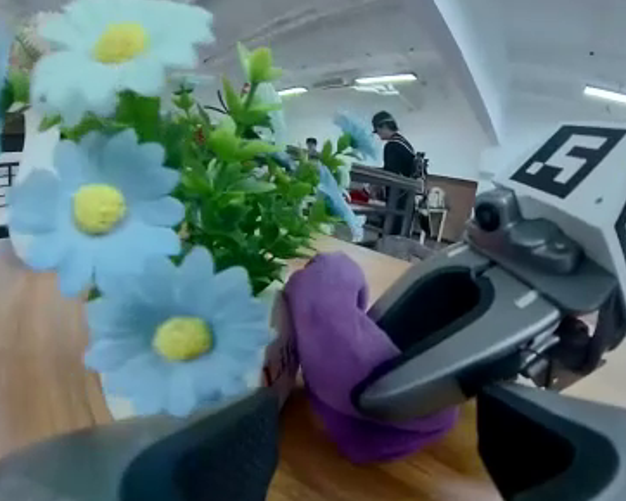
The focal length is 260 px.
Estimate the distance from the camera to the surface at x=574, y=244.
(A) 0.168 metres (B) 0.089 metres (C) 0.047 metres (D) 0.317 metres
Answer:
B
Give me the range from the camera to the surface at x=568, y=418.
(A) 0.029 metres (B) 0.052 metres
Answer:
A
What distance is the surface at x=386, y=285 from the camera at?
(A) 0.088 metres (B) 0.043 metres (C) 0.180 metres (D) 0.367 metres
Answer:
D
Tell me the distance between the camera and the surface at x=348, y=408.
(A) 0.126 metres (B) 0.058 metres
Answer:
A
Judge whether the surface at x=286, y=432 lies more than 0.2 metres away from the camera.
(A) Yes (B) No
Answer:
B
